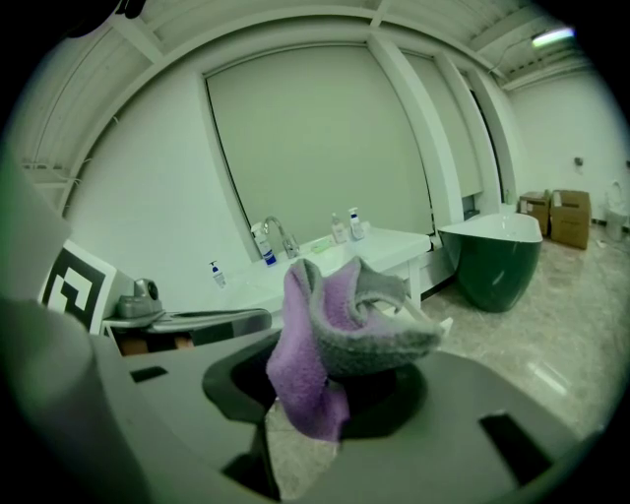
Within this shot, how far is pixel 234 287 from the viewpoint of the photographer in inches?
28.92

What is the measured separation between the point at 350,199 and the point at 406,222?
547 mm

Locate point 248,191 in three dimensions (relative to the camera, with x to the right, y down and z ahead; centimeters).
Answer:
(-47.5, -43.6, 94.2)

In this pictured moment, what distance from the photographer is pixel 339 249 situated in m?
0.78

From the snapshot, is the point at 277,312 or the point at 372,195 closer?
the point at 277,312

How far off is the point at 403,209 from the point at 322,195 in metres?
0.70

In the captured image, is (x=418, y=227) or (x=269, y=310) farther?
(x=418, y=227)

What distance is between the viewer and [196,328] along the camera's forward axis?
0.08 m

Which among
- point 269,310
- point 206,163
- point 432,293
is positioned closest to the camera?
point 269,310

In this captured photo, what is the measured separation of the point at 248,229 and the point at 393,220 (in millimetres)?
1131

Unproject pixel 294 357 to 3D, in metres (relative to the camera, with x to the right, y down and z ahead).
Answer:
(-0.011, 0.052, 0.065)

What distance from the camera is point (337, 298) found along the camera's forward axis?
0.09 m

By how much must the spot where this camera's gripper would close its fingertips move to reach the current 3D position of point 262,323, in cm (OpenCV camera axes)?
(-4.3, 1.1, 1.9)

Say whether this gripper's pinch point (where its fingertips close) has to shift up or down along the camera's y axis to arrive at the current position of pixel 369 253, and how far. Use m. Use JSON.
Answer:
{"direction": "up", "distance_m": 0.055}

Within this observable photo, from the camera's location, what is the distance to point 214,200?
0.76 metres

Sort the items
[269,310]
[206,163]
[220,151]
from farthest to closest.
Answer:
[220,151] → [206,163] → [269,310]

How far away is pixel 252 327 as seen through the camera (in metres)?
0.12

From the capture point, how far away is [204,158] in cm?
69.2

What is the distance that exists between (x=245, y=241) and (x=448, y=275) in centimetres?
167.2

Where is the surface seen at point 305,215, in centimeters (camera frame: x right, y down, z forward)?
(-7.8, -27.7, 103.8)

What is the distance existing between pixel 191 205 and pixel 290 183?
670mm

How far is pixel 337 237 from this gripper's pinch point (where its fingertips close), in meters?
0.75

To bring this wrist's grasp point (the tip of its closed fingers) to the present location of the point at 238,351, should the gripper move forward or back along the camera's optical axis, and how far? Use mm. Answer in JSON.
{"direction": "back", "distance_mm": 41}

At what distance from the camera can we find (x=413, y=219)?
1.16 meters

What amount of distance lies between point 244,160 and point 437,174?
1.51 meters

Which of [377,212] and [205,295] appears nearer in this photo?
[205,295]

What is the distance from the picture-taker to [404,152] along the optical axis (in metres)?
1.00
